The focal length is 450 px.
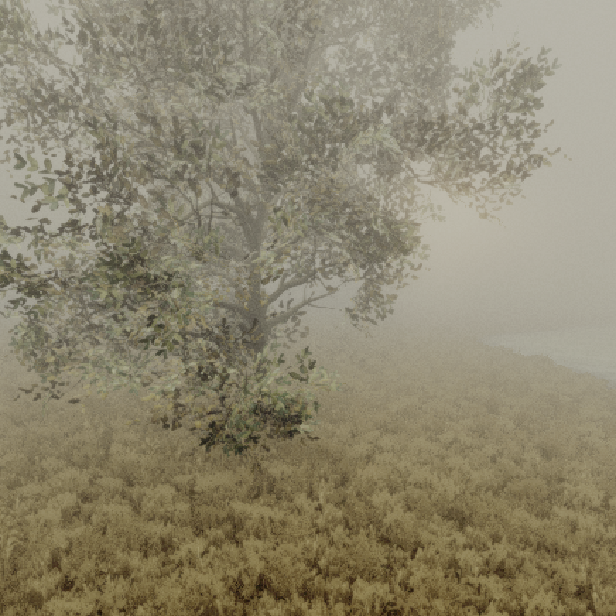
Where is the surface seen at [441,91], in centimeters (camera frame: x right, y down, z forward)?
(384, -610, 1311)

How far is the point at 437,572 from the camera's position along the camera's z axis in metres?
5.51

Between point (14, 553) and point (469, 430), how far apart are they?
34.7ft

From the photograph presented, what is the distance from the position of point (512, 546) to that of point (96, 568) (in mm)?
6116

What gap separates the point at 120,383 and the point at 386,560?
20.3ft

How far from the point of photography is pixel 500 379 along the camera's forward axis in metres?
18.2

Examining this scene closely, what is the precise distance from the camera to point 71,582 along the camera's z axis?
6.33m

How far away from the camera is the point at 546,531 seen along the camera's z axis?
22.2ft

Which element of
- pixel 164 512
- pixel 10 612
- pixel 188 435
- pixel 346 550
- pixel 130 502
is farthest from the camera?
pixel 188 435

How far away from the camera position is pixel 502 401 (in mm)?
15813

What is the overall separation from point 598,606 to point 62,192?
344 inches

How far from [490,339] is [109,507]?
3420 cm

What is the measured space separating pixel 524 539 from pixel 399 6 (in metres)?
11.0

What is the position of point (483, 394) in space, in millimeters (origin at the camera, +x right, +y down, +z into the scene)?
(6144, 3070, 15197)

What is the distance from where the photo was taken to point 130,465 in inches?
372

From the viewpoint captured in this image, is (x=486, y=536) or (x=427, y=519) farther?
(x=427, y=519)

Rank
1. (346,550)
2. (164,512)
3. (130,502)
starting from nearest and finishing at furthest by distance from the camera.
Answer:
(346,550), (164,512), (130,502)

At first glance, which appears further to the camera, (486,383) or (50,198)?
(486,383)

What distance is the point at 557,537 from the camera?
254 inches

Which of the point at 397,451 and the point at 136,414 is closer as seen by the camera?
the point at 397,451

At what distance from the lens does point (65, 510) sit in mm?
7895

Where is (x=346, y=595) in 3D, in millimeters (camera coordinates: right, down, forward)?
(531, 3877, 5792)

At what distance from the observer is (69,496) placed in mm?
8053
